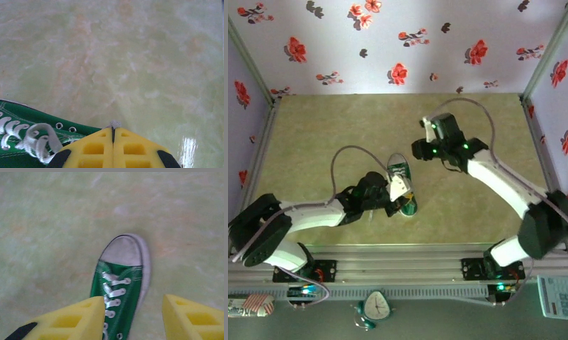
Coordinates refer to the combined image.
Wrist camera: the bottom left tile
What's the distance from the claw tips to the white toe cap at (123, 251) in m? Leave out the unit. 0.169
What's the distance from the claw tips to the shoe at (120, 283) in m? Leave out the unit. 0.154
